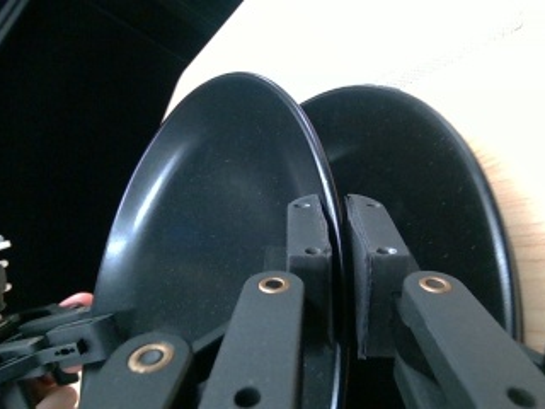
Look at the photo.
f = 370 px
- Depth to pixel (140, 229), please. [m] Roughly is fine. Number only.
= 0.24
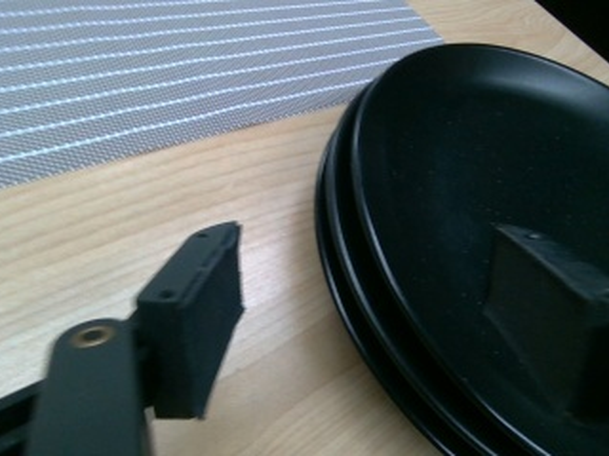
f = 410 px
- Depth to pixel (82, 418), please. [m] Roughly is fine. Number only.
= 0.05
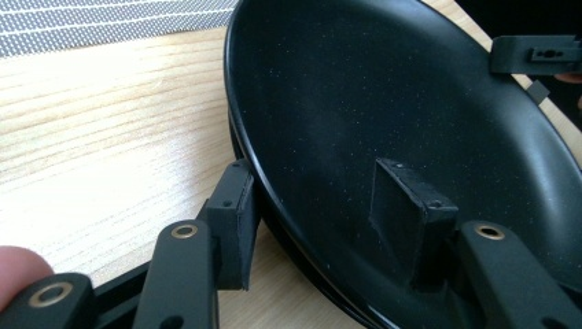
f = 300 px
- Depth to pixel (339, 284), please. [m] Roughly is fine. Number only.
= 0.08
